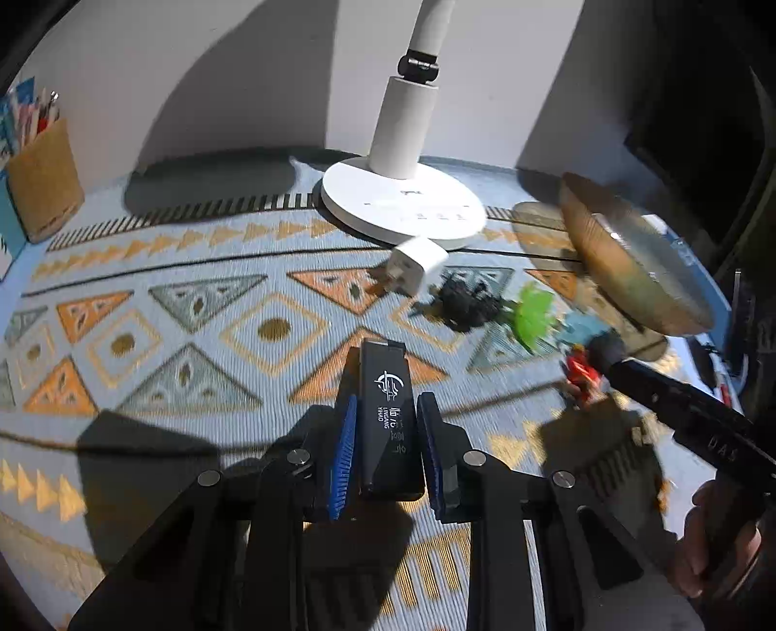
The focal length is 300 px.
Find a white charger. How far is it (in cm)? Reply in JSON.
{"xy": [418, 257], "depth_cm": 17.6}
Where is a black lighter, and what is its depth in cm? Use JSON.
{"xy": [392, 472], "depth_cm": 9.8}
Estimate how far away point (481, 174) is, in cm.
35.0
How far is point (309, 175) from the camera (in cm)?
26.9
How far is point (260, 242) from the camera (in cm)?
19.6
